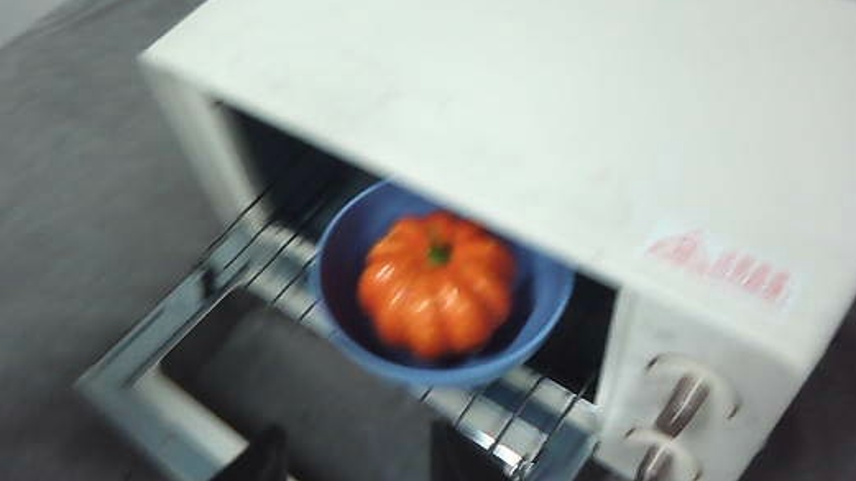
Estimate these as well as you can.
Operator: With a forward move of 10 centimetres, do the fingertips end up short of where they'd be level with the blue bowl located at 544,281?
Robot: Yes
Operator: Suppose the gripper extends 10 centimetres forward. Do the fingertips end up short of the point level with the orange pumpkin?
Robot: Yes
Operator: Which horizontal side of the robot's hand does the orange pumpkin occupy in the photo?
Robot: Right
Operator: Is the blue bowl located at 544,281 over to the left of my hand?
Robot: No
